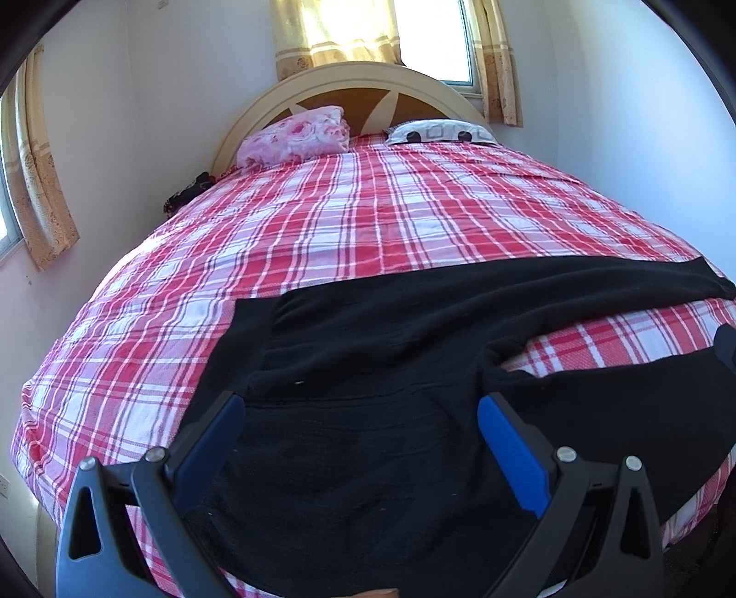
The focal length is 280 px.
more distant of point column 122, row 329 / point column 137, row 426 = point column 122, row 329
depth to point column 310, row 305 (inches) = 11
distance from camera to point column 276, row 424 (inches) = 7
